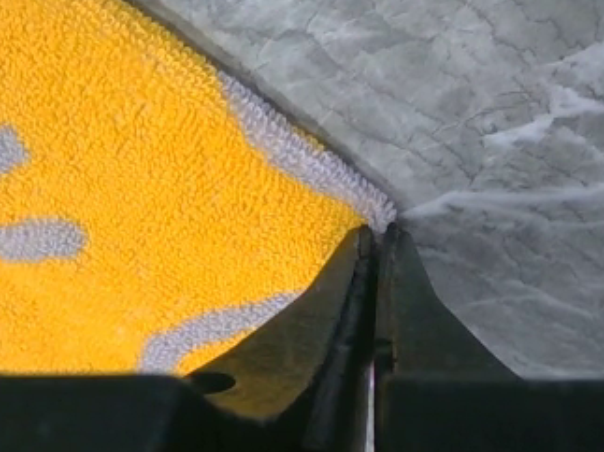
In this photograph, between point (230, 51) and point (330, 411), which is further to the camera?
point (230, 51)

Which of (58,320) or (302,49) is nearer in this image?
(302,49)

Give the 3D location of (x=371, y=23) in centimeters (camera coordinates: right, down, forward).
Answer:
(1.2, -3.6, 12.9)

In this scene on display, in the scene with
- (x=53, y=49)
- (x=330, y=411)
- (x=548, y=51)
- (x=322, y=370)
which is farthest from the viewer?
(x=53, y=49)

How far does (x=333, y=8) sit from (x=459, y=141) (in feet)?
0.111

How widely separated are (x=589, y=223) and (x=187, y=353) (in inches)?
3.73

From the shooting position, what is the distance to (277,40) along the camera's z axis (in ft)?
0.446

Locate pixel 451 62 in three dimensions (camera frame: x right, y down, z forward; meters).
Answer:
(0.027, -0.029, 0.129)

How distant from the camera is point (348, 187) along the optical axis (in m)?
0.145

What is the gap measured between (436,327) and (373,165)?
0.187 feet

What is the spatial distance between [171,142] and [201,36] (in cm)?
2.3

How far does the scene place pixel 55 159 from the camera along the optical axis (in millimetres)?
159

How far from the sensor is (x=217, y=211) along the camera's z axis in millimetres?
155

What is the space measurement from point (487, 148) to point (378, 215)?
0.026 m

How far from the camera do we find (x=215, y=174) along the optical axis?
15.1cm

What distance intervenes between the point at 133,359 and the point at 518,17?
11.8cm

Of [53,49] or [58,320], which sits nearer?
[53,49]

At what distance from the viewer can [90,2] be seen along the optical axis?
140 mm

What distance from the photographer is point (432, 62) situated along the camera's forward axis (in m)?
0.130

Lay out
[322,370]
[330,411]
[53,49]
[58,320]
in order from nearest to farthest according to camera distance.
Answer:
[330,411]
[322,370]
[53,49]
[58,320]

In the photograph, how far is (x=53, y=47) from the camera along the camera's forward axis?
0.477ft

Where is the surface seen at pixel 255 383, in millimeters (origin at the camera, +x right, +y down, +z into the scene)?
(-4, 16, 77)

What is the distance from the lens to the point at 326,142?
0.144m
